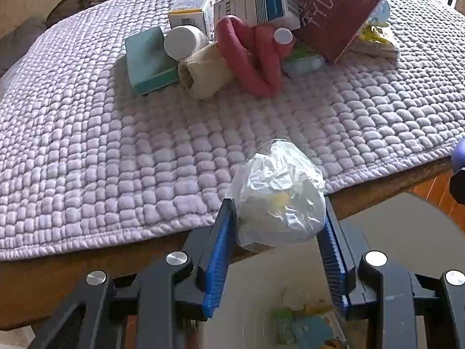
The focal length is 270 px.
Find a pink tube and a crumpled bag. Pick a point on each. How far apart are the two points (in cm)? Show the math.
Pink tube: at (249, 55), depth ≈ 19.7 cm
Crumpled bag: at (279, 198), depth ≈ 10.1 cm
Gap in the image plane ≈ 9.0 cm
Depth gap = 19.7 − 10.1 = 9.6 cm
Straight-line distance = √(gap in the image plane² + depth gap²) = √(9.0² + 9.6²) = 13.2 cm
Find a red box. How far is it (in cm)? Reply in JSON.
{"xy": [334, 6], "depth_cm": 20.4}
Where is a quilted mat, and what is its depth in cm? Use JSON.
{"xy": [143, 147], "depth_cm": 17.6}
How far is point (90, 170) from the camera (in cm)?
16.3
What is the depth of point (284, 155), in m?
0.115
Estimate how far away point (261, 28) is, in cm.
19.3
